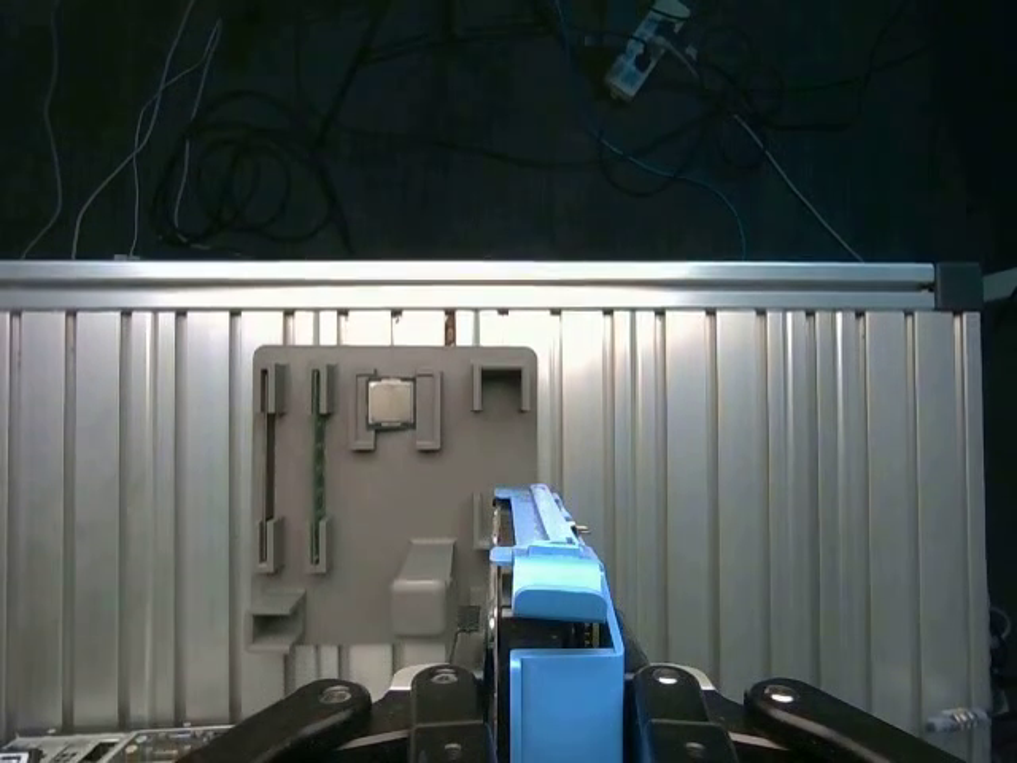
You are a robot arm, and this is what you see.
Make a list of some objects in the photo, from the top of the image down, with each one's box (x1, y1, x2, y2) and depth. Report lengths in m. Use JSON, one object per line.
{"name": "white power strip", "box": [605, 0, 690, 102], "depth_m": 1.329}
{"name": "silver square chip", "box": [367, 378, 415, 428], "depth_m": 0.452}

